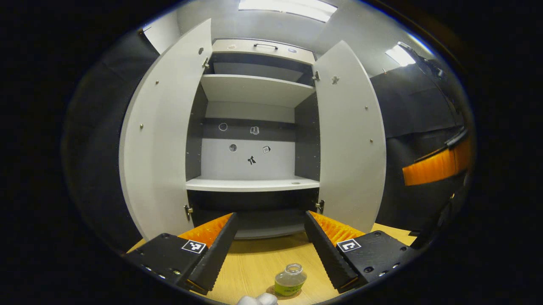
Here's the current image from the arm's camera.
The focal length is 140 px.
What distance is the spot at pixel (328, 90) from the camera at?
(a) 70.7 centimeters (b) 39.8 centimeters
(b)
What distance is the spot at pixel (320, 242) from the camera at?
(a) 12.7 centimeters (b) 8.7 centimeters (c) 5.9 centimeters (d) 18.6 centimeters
(b)
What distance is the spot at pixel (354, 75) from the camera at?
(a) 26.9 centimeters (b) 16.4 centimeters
(a)
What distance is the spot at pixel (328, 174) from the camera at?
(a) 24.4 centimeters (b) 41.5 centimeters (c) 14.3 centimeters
(b)
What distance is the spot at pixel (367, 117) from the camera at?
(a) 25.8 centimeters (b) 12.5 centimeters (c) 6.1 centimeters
(a)
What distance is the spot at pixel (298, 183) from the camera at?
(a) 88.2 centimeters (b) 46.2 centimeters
(b)
